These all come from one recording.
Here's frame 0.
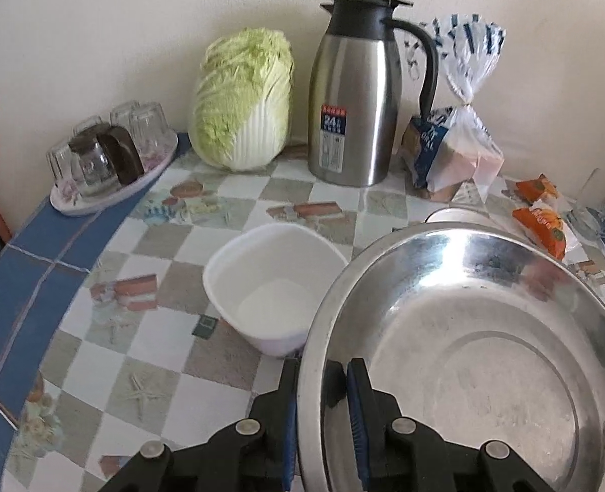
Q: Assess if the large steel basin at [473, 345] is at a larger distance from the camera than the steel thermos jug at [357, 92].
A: Nope.
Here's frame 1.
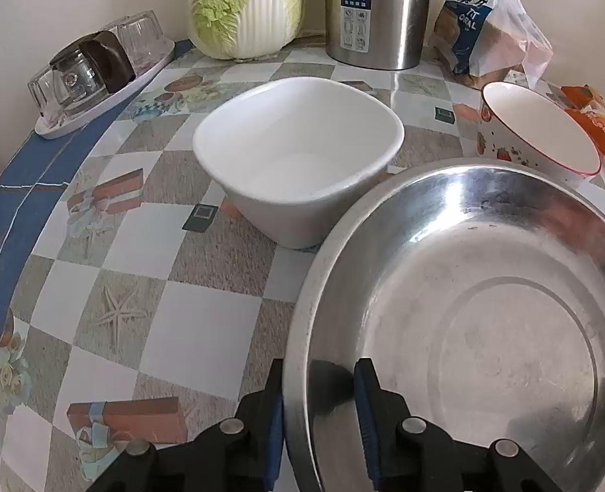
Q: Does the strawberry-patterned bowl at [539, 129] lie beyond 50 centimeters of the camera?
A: Nope.
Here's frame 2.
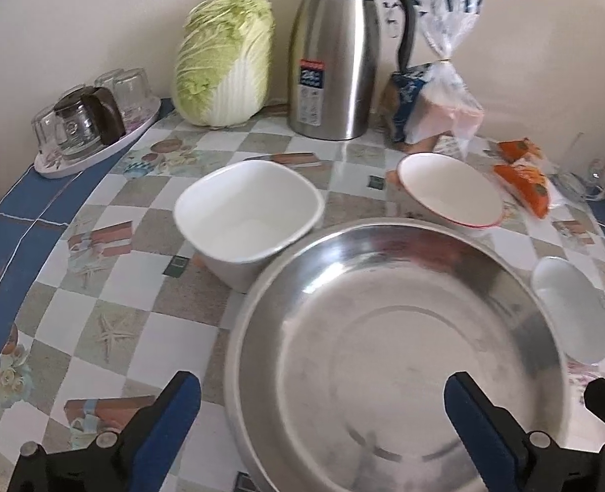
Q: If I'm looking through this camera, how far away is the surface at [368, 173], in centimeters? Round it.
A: About 38 centimeters.
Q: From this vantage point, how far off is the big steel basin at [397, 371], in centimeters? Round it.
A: About 19 centimeters.
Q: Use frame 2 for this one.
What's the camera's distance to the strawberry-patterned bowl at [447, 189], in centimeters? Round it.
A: About 32 centimeters.
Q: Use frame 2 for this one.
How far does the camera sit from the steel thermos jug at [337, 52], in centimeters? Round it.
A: About 34 centimeters.
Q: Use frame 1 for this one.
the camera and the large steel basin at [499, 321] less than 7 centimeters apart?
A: Nope.
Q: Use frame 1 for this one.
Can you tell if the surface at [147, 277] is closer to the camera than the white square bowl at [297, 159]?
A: Yep.
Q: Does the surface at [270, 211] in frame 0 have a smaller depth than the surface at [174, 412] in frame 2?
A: Nope.
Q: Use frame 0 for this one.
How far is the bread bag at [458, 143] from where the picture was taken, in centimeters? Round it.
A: About 35 centimeters.
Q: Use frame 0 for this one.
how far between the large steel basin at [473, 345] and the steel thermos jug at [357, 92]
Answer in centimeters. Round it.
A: About 32 centimeters.
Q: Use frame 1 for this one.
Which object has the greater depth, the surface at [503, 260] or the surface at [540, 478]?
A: The surface at [503, 260].
